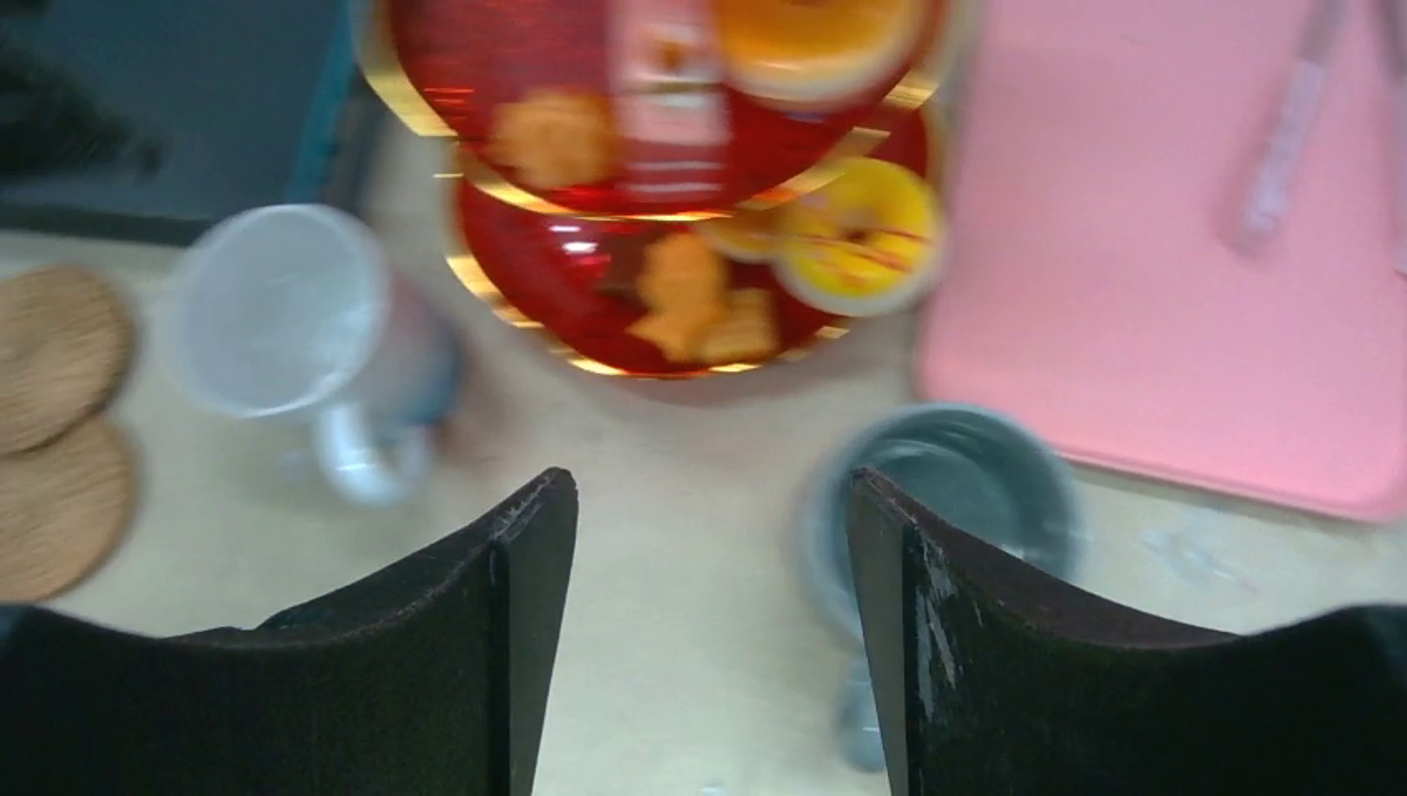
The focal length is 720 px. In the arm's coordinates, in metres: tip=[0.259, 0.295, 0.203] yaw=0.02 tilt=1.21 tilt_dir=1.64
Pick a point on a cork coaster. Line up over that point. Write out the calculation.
Cork coaster: pixel (65, 481)
Going straight down, the gripper lands at: (765, 569)
Error right in the picture ≈ -0.353 m
Error up in the picture ≈ 0.044 m
Picture right, in the arm's axes = (cos(yaw), sin(yaw)) = (cos(0.02), sin(0.02)) = (1.000, 0.020)
Picture up, in the arm's axes = (-sin(yaw), cos(yaw)) = (-0.020, 1.000)
Move = error right * picture right + error up * picture up = -0.353 * (1.000, 0.020) + 0.044 * (-0.020, 1.000) = (-0.354, 0.037) m
New position = tip + move = (0.259, 0.295) + (-0.354, 0.037) = (-0.095, 0.332) m
Distance to move = sqrt((-0.354)^2 + 0.037^2) = 0.356 m
Lined up already (within 0.02 m)? 0.356 >= 0.02, so no
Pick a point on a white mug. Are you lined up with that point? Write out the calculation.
White mug: pixel (306, 339)
Going straight down, the gripper lands at: (765, 569)
Error right in the picture ≈ -0.196 m
Error up in the picture ≈ 0.095 m
Picture right, in the arm's axes = (cos(yaw), sin(yaw)) = (cos(0.02), sin(0.02)) = (1.000, 0.020)
Picture up, in the arm's axes = (-sin(yaw), cos(yaw)) = (-0.020, 1.000)
Move = error right * picture right + error up * picture up = -0.196 * (1.000, 0.020) + 0.095 * (-0.020, 1.000) = (-0.198, 0.091) m
New position = tip + move = (0.259, 0.295) + (-0.198, 0.091) = (0.061, 0.386) m
Distance to move = sqrt((-0.198)^2 + 0.091^2) = 0.218 m
Lined up (within 0.02 m)? 0.218 >= 0.02, so no
